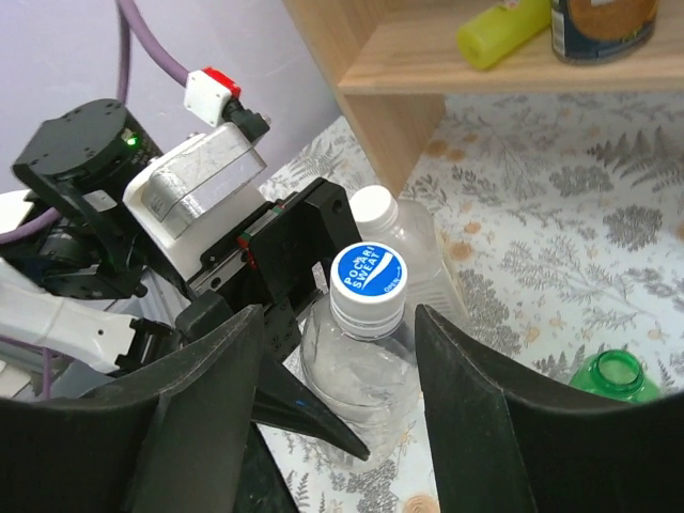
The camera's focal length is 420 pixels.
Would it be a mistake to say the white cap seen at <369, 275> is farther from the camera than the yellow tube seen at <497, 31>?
Yes.
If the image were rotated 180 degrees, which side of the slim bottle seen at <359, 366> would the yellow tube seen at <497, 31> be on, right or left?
Left.
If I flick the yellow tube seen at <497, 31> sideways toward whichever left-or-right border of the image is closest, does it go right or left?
Right.
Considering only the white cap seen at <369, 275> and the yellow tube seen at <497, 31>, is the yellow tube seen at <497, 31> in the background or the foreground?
The background.
